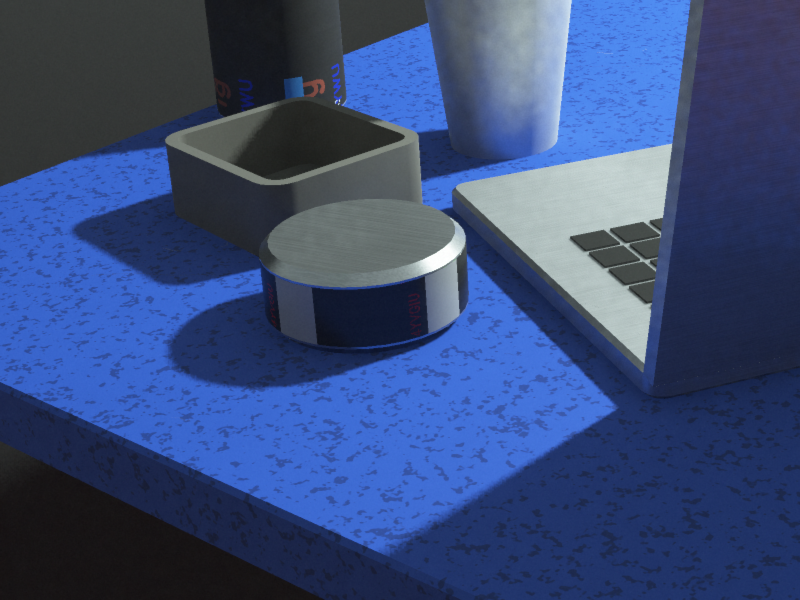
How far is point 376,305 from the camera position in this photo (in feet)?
2.020

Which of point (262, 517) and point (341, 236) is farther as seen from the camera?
point (341, 236)

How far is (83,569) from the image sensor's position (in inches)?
52.39

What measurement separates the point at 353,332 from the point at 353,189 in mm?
121

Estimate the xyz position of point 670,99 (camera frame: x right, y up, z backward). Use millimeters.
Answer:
(151, 112, -883)

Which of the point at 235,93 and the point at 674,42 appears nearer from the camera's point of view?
the point at 235,93

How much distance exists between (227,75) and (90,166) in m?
0.092

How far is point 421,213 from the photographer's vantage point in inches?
26.15

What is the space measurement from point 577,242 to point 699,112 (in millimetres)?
181

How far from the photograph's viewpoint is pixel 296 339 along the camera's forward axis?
2.077 feet

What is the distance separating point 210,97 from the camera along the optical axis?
1.312 metres

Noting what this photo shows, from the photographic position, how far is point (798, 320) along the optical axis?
577 millimetres

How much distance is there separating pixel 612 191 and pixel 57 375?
26.9 centimetres

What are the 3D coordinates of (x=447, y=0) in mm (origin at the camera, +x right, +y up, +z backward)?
(23, 147, -779)

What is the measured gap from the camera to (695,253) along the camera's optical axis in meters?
0.540

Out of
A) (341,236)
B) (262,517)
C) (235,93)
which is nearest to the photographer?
(262,517)

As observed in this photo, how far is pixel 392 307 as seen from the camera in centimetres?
61.7
